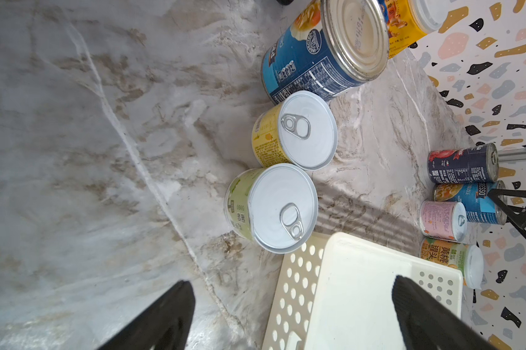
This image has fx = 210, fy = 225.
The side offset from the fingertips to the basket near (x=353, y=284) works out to 9 cm to the right.
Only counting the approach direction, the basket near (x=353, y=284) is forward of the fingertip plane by 15 cm.
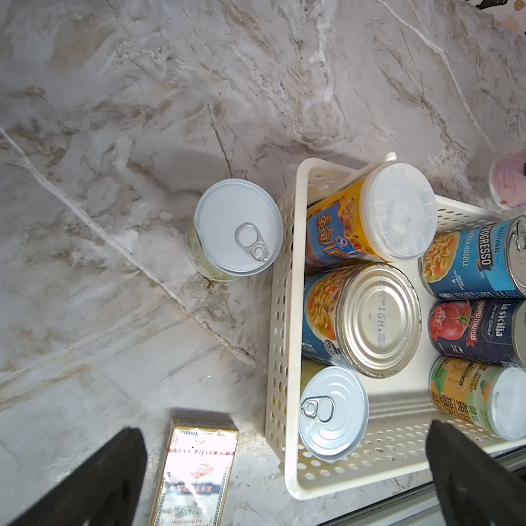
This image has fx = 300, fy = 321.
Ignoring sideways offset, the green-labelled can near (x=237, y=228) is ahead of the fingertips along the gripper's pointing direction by 17 cm.
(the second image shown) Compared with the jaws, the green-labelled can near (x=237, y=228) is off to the left.
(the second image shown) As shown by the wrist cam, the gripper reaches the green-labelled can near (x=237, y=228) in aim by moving up.
